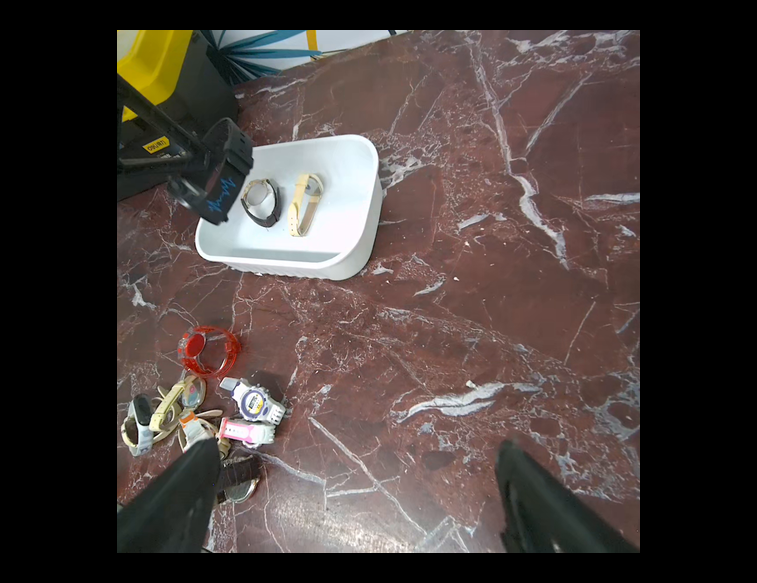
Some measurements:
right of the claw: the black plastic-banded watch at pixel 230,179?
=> no
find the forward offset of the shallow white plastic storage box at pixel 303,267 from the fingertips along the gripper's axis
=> ~22.4 cm
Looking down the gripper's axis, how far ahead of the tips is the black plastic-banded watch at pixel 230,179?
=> ~17.5 cm
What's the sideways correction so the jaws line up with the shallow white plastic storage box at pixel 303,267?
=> left: 5.3 cm
